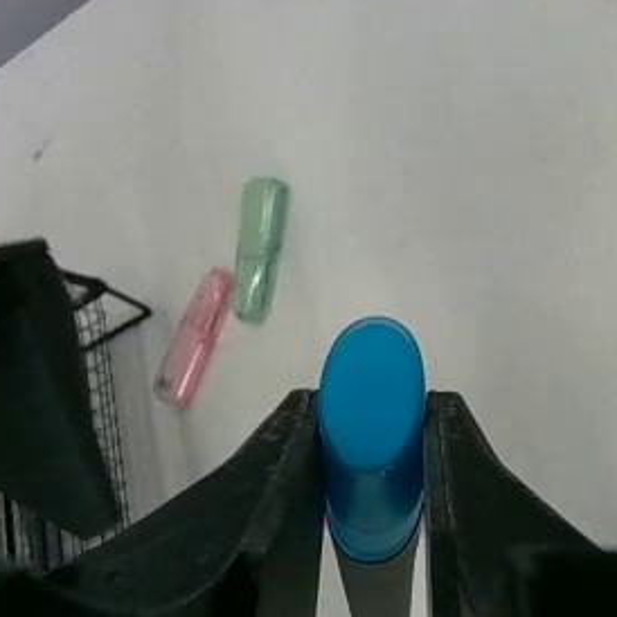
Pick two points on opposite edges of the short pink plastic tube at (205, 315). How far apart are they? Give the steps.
True size ~ 8.6 cm
Endpoints: (168, 402), (226, 268)
Size in pixels = sqrt((226 - 168)**2 + (402 - 268)**2) = 146 px
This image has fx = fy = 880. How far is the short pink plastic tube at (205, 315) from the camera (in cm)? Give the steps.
Distance = focal length * true size / size in pixels = 880 * 8.6 / 146 = 51.8 cm
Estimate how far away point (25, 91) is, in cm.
69.3
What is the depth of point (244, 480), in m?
0.103
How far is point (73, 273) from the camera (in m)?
0.608
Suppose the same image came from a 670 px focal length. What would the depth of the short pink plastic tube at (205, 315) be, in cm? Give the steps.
Distance = focal length * true size / size in pixels = 670 * 8.6 / 146 = 39.5 cm
